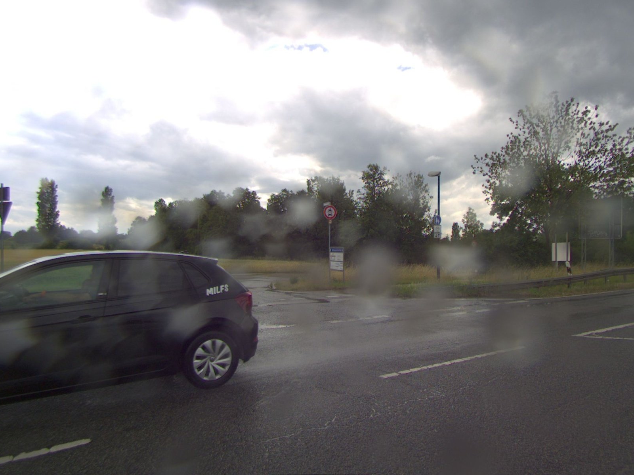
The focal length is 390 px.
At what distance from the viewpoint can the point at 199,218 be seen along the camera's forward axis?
75497 millimetres

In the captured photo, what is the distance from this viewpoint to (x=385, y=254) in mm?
40540

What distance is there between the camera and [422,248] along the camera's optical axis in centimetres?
4224

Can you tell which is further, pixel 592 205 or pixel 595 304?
pixel 592 205

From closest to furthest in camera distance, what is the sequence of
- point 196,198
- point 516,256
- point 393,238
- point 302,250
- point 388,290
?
point 388,290 → point 393,238 → point 516,256 → point 302,250 → point 196,198

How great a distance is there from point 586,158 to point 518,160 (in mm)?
5883

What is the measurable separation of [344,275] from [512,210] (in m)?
34.4

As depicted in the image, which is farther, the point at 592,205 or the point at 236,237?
the point at 236,237

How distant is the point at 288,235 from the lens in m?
54.3

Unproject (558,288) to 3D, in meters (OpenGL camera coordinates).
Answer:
(8.75, -1.78, -14.15)

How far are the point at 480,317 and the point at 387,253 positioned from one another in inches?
1286

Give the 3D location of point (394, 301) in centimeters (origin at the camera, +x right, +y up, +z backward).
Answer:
(218, -174, -1104)

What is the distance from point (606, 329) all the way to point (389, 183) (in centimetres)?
3729

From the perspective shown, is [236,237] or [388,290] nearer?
[388,290]

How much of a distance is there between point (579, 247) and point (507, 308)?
61.4m

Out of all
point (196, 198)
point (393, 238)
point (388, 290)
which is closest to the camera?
point (388, 290)

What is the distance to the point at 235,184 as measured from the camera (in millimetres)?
63778

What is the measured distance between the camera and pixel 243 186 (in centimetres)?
6384

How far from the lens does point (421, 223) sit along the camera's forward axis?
1698 inches

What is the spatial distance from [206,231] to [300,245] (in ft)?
91.3

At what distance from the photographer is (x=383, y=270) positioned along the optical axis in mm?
24847

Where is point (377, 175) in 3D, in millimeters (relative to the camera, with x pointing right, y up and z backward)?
(6249, 6207, -40379)

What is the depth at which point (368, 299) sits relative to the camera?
38.3 feet
